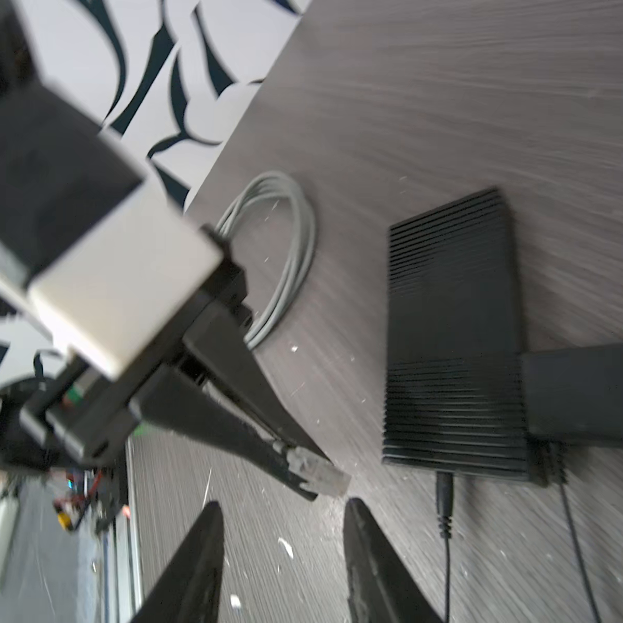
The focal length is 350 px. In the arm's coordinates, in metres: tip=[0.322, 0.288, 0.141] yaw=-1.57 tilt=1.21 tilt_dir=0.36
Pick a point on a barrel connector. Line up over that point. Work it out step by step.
Barrel connector: at (444, 499)
Spot straight below the gripper: (442, 534)
Error right in the image ~ 0.005 m
Error up in the image ~ 0.013 m
Image right, in the arm's axes = (cos(yaw), sin(yaw)) = (cos(-1.57), sin(-1.57)) = (0.001, -1.000)
Image up, in the arm's axes = (-sin(yaw), cos(yaw)) = (1.000, 0.001)
Move = error right * image right + error up * image up = 0.005 * (0.001, -1.000) + 0.013 * (1.000, 0.001) = (0.013, -0.005) m
Target = tip + move = (0.322, 0.288) + (0.013, -0.005) = (0.335, 0.283) m
Distance to move = sqrt(0.013**2 + (-0.005)**2) = 0.014 m
Lined up already (within 0.02 m)? 0.014 < 0.02, so yes
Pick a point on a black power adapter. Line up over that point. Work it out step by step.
Black power adapter: at (610, 393)
Spot straight below the gripper: (442, 534)
Error right in the image ~ 0.079 m
Error up in the image ~ 0.038 m
Image right, in the arm's axes = (cos(yaw), sin(yaw)) = (cos(-1.57), sin(-1.57)) = (0.001, -1.000)
Image up, in the arm's axes = (-sin(yaw), cos(yaw)) = (1.000, 0.001)
Move = error right * image right + error up * image up = 0.079 * (0.001, -1.000) + 0.038 * (1.000, 0.001) = (0.038, -0.079) m
Target = tip + move = (0.322, 0.288) + (0.038, -0.079) = (0.360, 0.209) m
Distance to move = sqrt(0.038**2 + (-0.079)**2) = 0.088 m
Lined up already (within 0.02 m)? 0.088 >= 0.02, so no
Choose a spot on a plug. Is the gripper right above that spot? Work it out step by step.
Plug: at (320, 471)
Spot straight below the gripper: (442, 534)
Error right in the image ~ -0.014 m
Error up in the image ~ 0.017 m
Image right, in the arm's axes = (cos(yaw), sin(yaw)) = (cos(-1.57), sin(-1.57)) = (0.001, -1.000)
Image up, in the arm's axes = (-sin(yaw), cos(yaw)) = (1.000, 0.001)
Move = error right * image right + error up * image up = -0.014 * (0.001, -1.000) + 0.017 * (1.000, 0.001) = (0.017, 0.014) m
Target = tip + move = (0.322, 0.288) + (0.017, 0.014) = (0.339, 0.302) m
Distance to move = sqrt(0.017**2 + 0.014**2) = 0.022 m
Lined up (within 0.02 m)? 0.022 >= 0.02, so no
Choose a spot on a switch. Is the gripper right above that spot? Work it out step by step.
Switch: at (454, 346)
Spot straight below the gripper: (442, 534)
Error right in the image ~ 0.031 m
Error up in the image ~ 0.075 m
Image right, in the arm's axes = (cos(yaw), sin(yaw)) = (cos(-1.57), sin(-1.57)) = (0.001, -1.000)
Image up, in the arm's axes = (-sin(yaw), cos(yaw)) = (1.000, 0.001)
Move = error right * image right + error up * image up = 0.031 * (0.001, -1.000) + 0.075 * (1.000, 0.001) = (0.075, -0.031) m
Target = tip + move = (0.322, 0.288) + (0.075, -0.031) = (0.397, 0.257) m
Distance to move = sqrt(0.075**2 + (-0.031)**2) = 0.081 m
Lined up (within 0.02 m)? 0.081 >= 0.02, so no
